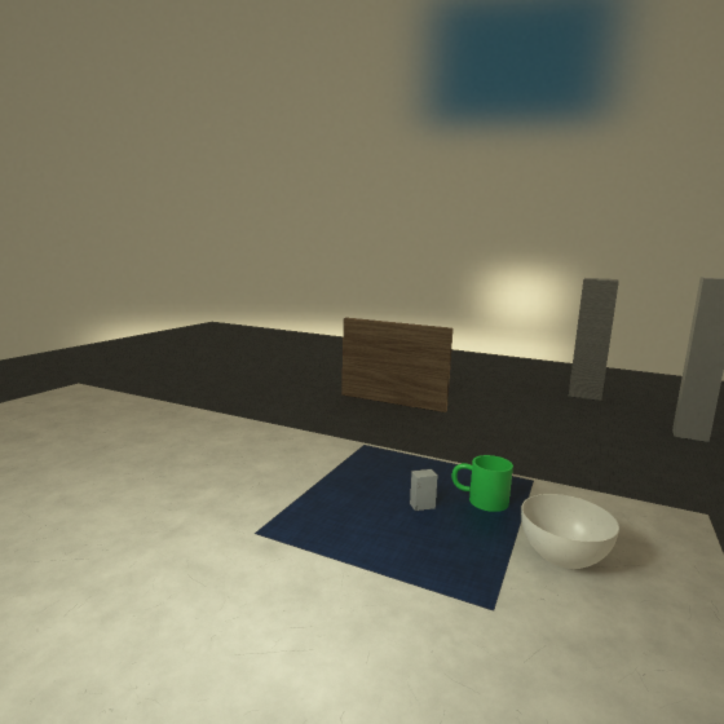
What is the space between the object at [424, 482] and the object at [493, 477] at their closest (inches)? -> 2
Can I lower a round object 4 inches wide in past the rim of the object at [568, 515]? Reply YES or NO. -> YES.
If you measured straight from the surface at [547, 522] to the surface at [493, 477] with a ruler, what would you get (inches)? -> 5
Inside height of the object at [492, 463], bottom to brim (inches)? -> 3
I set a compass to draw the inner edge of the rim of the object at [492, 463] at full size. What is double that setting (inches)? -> 3
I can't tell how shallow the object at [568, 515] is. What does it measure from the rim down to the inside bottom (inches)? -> 3
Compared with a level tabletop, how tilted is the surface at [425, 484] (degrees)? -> 89
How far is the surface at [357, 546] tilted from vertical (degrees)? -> 90
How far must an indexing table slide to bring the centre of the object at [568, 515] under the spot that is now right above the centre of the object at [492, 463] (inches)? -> 7
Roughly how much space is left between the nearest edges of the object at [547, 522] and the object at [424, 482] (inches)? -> 6
